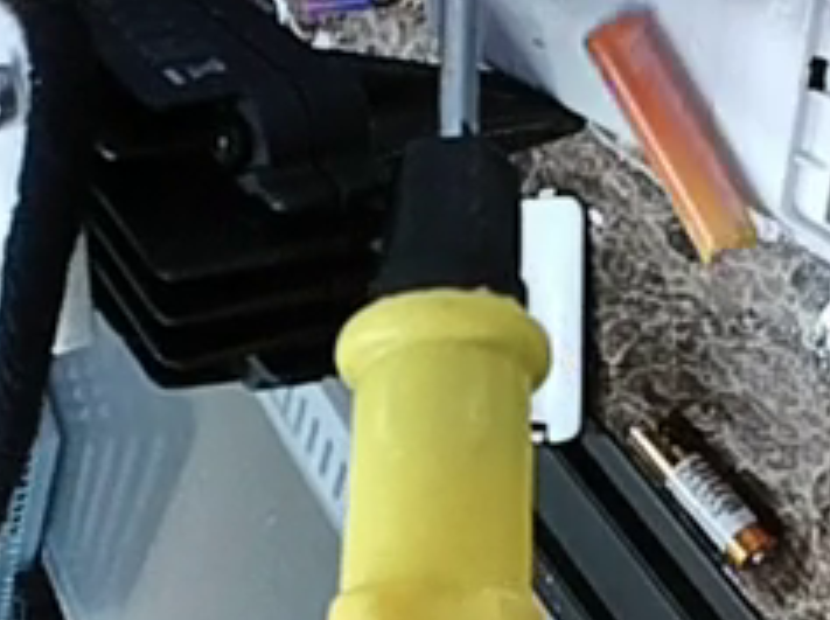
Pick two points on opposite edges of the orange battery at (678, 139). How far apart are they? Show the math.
Real span ≈ 4.2 cm
Endpoints: (612, 18), (736, 245)
Span in pixels = √((736 − 612)² + (245 − 18)²) = 259 px
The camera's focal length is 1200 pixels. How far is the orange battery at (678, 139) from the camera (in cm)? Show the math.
Distance from the camera = focal length × real span ÷ span in pixels = 1200 × 4.2 ÷ 259 = 19.5 cm
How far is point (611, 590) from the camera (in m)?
0.294
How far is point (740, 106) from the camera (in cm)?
18.2
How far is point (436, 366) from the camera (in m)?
0.092
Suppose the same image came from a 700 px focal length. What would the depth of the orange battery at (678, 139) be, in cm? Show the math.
Distance from the camera = focal length × real span ÷ span in pixels = 700 × 4.2 ÷ 259 = 11.4 cm
